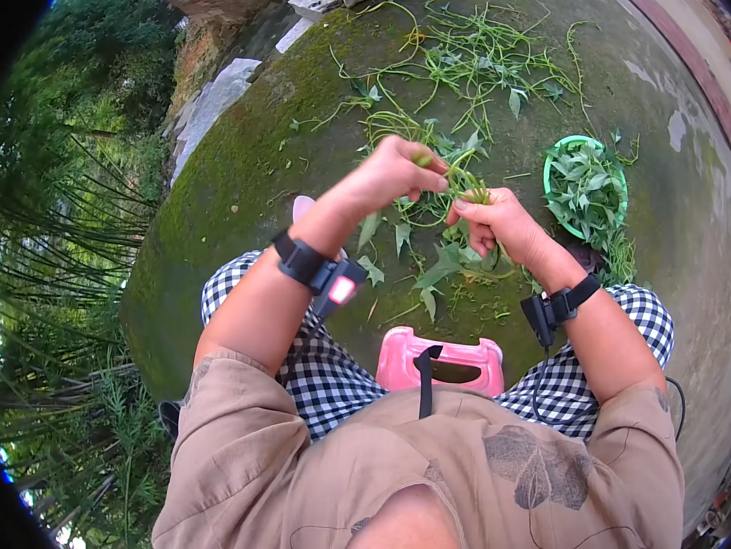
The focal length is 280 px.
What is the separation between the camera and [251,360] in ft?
0.890

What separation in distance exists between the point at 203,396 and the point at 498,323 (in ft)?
2.435

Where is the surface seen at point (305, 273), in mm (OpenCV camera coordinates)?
(-61, -1, 286)

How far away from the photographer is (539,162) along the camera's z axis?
0.654 meters

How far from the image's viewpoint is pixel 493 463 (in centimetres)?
19.4

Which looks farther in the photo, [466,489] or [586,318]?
[586,318]

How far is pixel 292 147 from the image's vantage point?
813mm

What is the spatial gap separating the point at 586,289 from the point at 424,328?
56.0 cm

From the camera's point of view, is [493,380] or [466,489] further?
[493,380]

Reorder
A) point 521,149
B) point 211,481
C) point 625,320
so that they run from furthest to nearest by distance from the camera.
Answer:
point 521,149 → point 625,320 → point 211,481

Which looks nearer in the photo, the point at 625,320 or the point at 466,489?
the point at 466,489

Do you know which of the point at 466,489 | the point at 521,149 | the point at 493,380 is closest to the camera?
the point at 466,489

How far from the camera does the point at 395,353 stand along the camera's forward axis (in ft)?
2.182

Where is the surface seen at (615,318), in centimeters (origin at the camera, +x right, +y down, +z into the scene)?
(27.0, 4.8, 21.3)

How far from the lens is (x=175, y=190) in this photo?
98.3cm

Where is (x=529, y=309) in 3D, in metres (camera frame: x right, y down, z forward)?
(0.213, 0.046, 0.323)

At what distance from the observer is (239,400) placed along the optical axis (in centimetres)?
21.6

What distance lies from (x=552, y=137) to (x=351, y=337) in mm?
878

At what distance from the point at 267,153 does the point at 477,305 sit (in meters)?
0.812

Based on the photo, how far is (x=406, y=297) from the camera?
0.800 m

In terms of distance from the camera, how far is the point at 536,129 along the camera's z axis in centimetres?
64.0

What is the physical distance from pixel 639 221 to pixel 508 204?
79.0 centimetres

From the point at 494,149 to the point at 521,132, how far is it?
109 mm
